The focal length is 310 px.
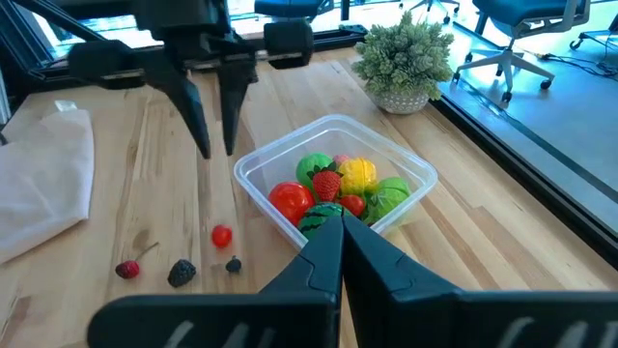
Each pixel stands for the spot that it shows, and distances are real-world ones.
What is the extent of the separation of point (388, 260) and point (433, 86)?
457 mm

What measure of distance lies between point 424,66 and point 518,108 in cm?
233.0

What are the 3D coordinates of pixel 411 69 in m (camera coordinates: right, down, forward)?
(0.144, -0.155, 0.456)

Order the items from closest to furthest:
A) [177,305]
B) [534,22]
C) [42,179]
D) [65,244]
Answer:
[177,305], [65,244], [42,179], [534,22]

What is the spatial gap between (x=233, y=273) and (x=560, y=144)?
2.366 m

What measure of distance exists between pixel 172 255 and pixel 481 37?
153.72 inches

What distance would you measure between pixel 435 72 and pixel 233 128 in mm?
325

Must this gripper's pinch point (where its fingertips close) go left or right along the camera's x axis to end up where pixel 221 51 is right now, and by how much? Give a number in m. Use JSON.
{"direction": "left", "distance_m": 0.088}

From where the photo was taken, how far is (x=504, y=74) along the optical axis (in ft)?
8.331

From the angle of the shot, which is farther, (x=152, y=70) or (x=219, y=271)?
(x=219, y=271)

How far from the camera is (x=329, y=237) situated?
86 millimetres

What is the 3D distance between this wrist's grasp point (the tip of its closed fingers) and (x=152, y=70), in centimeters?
22.4

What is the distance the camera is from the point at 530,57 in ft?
9.624

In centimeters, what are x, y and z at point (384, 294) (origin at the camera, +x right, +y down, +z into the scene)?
(1.4, 2.3, 6.0)

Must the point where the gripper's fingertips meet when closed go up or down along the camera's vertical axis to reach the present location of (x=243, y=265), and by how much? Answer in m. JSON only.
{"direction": "down", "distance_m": 0.077}

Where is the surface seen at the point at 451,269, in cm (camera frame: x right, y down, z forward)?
(14.4, 9.7, 32.5)

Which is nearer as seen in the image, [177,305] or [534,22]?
[177,305]

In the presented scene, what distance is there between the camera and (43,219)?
0.375 meters

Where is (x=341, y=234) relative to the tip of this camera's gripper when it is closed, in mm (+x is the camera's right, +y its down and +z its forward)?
(-3, -2, -22)

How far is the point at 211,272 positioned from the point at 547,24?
2.843 metres

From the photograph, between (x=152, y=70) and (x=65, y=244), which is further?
(x=65, y=244)

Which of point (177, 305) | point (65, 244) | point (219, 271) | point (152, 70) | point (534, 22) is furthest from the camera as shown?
point (534, 22)

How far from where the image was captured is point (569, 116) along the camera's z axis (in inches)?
87.15

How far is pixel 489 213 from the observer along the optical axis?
0.378 metres

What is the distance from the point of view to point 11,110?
0.582 m

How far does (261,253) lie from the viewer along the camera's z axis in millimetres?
344

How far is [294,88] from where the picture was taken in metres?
0.612
